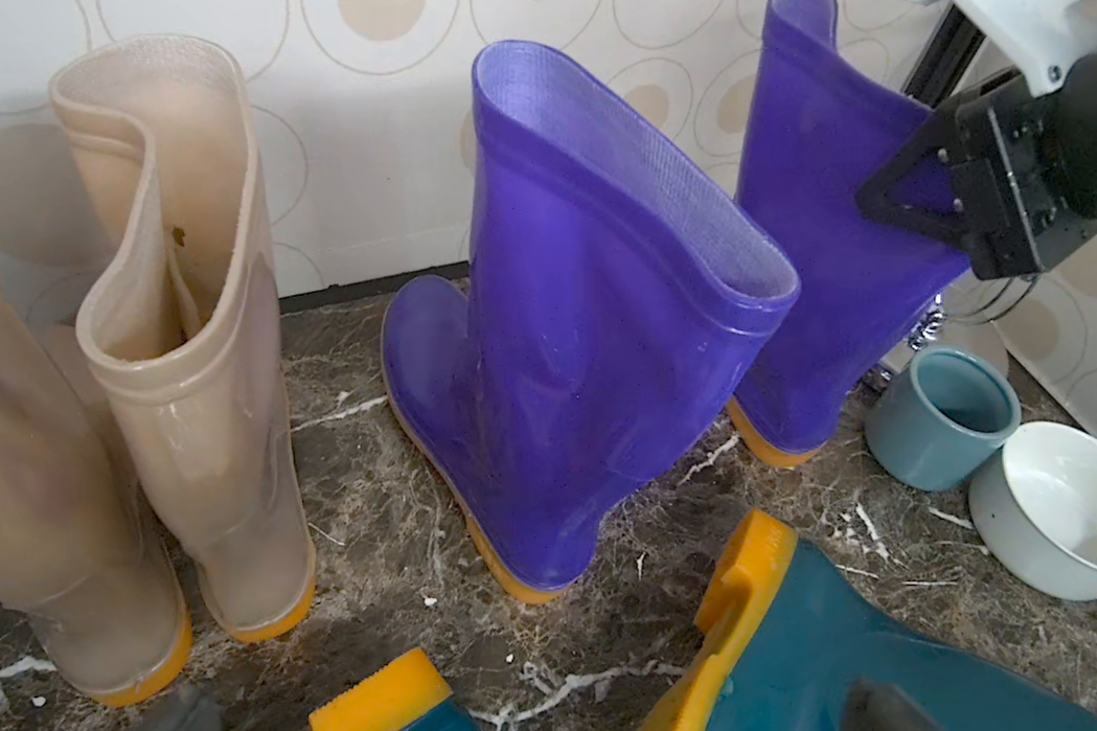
In the horizontal range covered by the purple boot at (561, 379) and the grey-blue cup at (944, 379), is the purple boot at (561, 379) at the right or left end? Left
Suppose a robot labels objects in order along a horizontal pass, and the grey-blue cup at (944, 379) gets an earlier label than the purple boot at (561, 379). Did it start at the right or left? Right
If a radar at the camera scanned the scene, which of the purple boot at (561, 379) or the grey-blue cup at (944, 379) would give the longer echo delay? The grey-blue cup
Someone ordered these by distance from the lens, farthest first: the purple boot at (561, 379), then the grey-blue cup at (944, 379). Is that wrong or correct? Wrong
